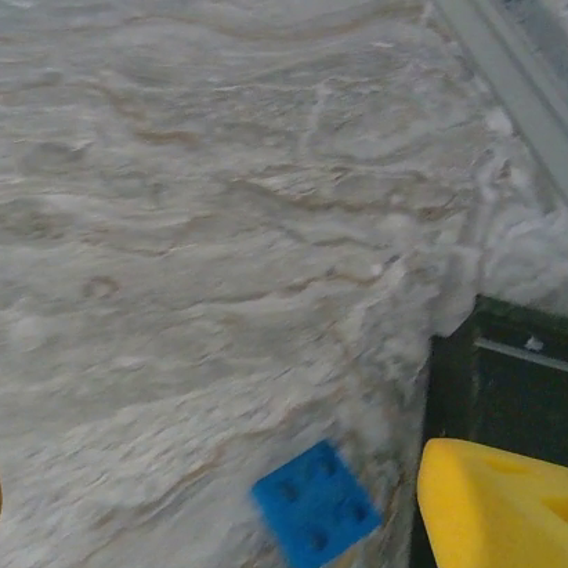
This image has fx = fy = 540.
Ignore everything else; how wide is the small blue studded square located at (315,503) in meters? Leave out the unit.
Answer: 0.033
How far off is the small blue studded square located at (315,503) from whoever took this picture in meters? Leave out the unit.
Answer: 0.176
